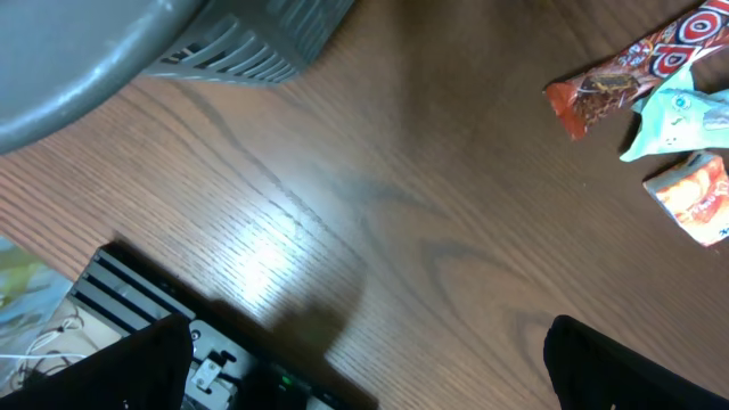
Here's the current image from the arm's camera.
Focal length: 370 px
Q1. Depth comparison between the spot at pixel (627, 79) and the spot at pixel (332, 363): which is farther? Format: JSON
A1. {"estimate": "spot at pixel (332, 363)"}

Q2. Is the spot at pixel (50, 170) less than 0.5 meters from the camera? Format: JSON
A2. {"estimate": true}

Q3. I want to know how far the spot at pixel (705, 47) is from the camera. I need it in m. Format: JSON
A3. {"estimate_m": 0.287}

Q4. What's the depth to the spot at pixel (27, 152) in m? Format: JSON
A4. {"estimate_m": 0.330}

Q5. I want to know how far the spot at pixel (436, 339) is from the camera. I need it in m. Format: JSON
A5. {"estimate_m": 0.357}

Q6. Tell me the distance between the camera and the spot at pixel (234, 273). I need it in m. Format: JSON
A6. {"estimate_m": 0.348}

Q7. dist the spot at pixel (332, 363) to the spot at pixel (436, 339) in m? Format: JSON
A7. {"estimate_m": 0.105}

